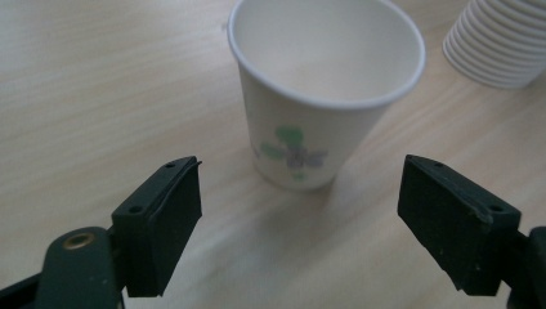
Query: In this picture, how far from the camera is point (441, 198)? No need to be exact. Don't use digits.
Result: eight centimetres
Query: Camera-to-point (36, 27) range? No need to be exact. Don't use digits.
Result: twenty-one centimetres
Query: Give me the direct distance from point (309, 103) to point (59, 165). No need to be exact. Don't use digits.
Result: fifteen centimetres
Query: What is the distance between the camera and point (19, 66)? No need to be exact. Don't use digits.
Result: nineteen centimetres
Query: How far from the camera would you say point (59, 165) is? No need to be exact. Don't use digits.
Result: fifteen centimetres
